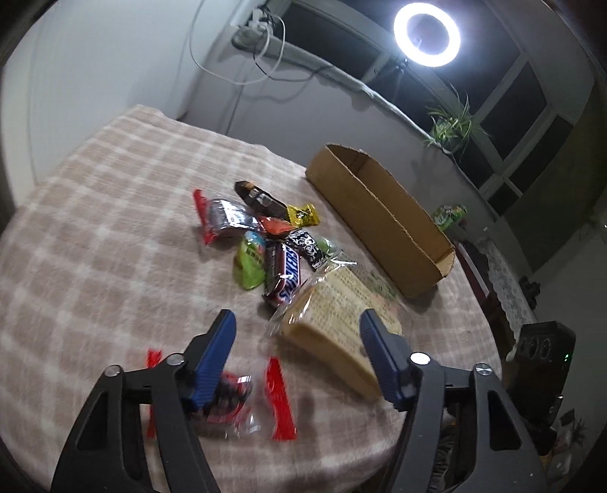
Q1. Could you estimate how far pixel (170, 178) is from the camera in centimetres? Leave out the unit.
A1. 21.4

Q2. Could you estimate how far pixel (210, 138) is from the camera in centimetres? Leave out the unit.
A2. 29.8

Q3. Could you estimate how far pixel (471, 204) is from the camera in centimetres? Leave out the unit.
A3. 94.2

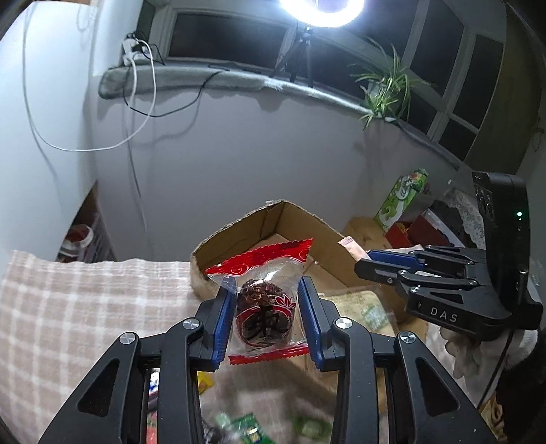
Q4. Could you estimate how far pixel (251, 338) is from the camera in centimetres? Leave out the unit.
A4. 9.7

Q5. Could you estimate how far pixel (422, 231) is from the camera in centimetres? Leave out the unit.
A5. 70.2

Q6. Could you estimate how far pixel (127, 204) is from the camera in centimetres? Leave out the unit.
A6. 58.9

